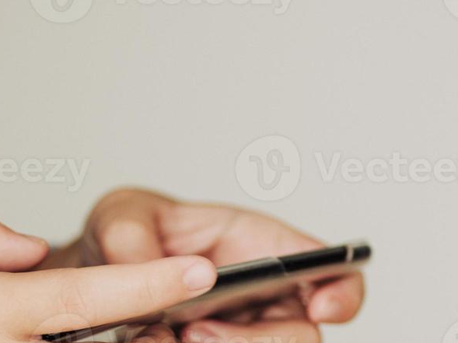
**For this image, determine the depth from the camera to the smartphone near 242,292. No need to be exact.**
The depth at the smartphone near 242,292 is 31cm.

